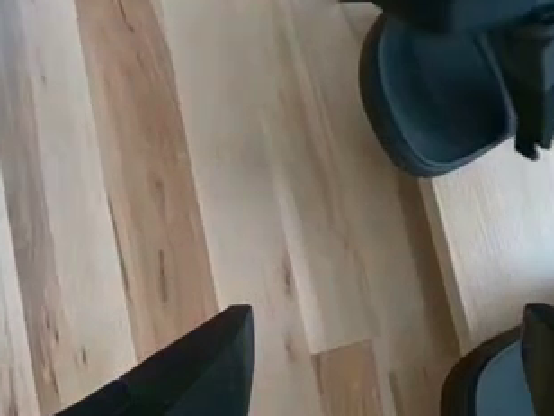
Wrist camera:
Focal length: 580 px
Q: please estimate depth for pixel (234, 299)
Measure in cm. Roughly is fine. Tell me briefly.
A: Pixel (234, 299) lies at roughly 31 centimeters from the camera.
Q: please estimate depth for pixel (544, 256)
Measure in cm. Roughly is fine. Tell me briefly.
A: Along the camera's viewing axis, pixel (544, 256) is 32 centimeters out.
Q: How far does pixel (42, 114) lie from the point of view of this shot, in cm? Roughly is fine. Tell me briefly.
A: In camera coordinates, pixel (42, 114) has a depth of 30 centimeters.
Q: checking depth order, pixel (355, 330) or pixel (56, 314) nearer the camera? Answer in a sentence.
A: Pixel (355, 330) and pixel (56, 314) differ in depth, and the closer of them is pixel (56, 314).
Q: Work out how far pixel (191, 47) is from the camera's viewpoint. Measure in cm. Roughly is fine. Tell me briefly.
A: Looking through the camera, pixel (191, 47) is about 33 centimeters away.
Q: the depth at pixel (250, 272), in cm? Roughly is fine. Tell me briefly.
A: The camera depth at pixel (250, 272) is 31 centimeters.
